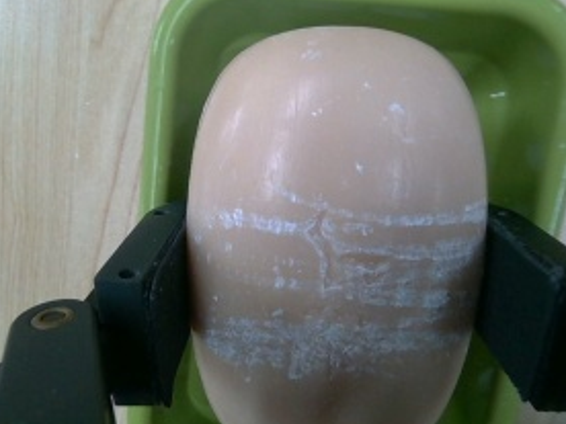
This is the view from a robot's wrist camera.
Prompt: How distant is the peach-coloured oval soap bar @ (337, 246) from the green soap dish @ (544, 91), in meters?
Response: 0.06 meters.

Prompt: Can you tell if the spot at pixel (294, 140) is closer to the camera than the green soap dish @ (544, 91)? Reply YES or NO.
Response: YES.

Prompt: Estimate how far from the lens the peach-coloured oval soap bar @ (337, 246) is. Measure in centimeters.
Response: 7 centimeters.

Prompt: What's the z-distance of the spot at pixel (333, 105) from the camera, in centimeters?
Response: 7 centimeters.

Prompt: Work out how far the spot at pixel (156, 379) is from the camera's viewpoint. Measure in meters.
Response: 0.07 meters.

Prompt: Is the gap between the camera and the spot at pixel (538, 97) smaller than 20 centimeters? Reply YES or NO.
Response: YES.

